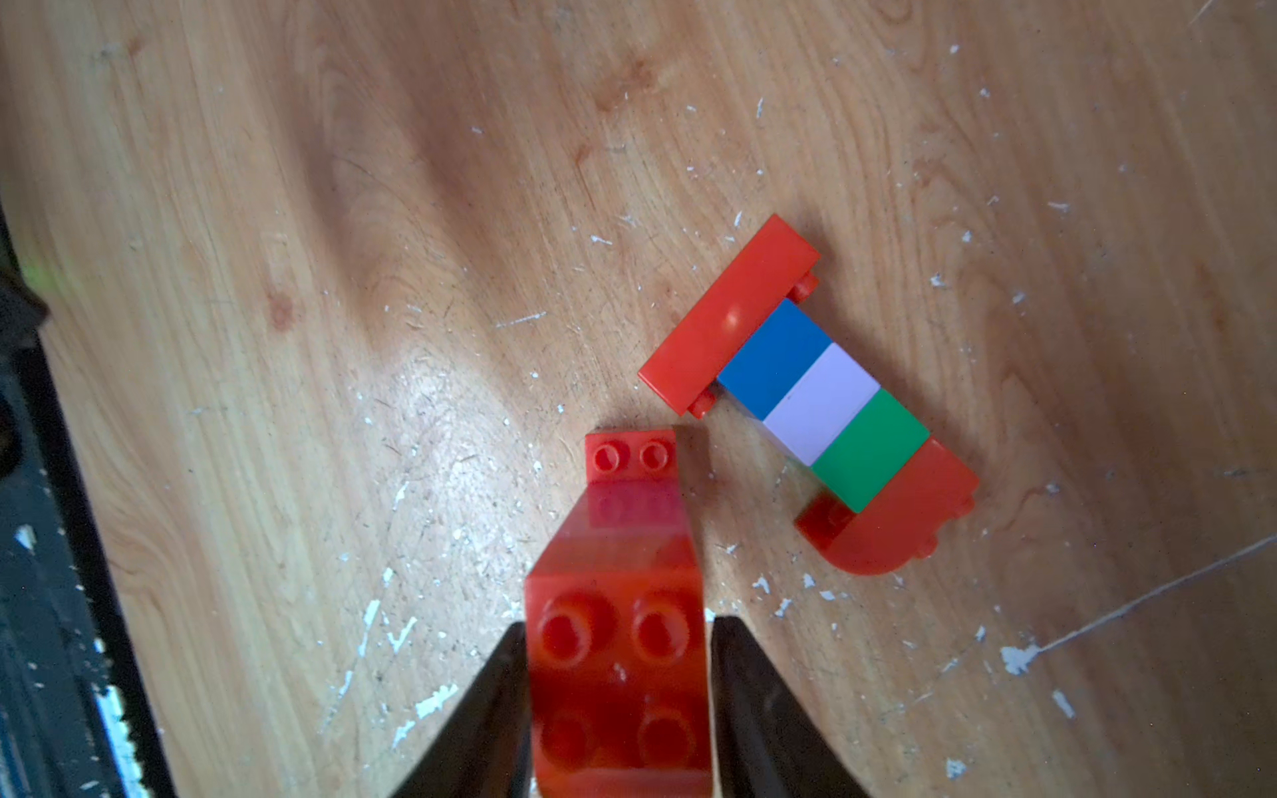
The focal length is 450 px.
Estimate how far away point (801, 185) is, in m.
0.17
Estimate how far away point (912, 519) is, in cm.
13.4
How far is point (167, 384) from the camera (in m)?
0.20
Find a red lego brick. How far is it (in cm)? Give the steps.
Pixel: (769, 272)
Opposite edges: (663, 400), (804, 239)
Apparent size = √((804 − 663)² + (400 − 239)²) = 214 px
Actual size ≈ 6.3 cm
Depth = focal length × actual size ÷ apparent size = 450 × 6.3 ÷ 214 = 13.2 cm
